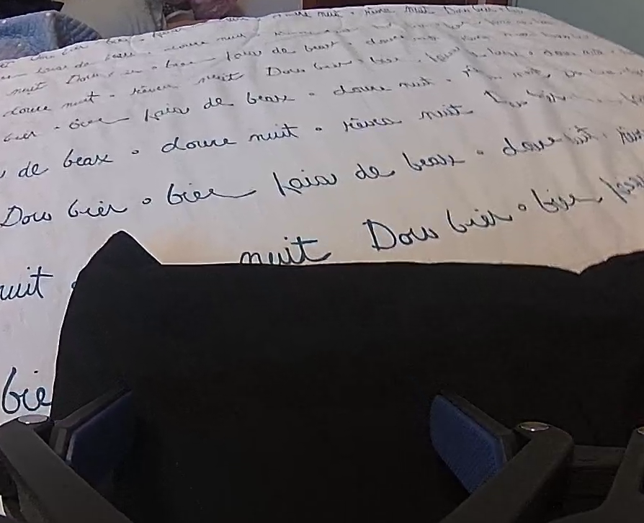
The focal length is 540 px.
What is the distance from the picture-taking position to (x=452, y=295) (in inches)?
7.86

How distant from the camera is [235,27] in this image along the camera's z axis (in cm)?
58.6

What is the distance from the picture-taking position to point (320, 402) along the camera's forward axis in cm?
16.4

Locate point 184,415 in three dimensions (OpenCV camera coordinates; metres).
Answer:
(-0.042, 0.047, 0.156)

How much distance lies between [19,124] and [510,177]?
0.38 meters

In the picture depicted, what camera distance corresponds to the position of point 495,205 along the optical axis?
290 millimetres

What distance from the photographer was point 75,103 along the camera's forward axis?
0.42 meters

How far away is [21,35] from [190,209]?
2.608 ft

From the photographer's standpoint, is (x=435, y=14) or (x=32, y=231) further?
(x=435, y=14)

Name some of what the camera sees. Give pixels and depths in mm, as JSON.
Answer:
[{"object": "black pants", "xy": [367, 349], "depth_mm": 179}]

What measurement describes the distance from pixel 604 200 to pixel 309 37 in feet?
1.22

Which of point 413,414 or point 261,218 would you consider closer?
point 413,414

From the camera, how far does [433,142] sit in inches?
13.71

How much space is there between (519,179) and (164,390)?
0.798ft

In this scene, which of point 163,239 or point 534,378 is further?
point 163,239

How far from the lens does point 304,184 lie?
0.31 meters

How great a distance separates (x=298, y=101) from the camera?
1.329 feet

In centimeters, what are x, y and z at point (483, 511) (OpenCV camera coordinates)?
(2.5, 3.7, 7.1)
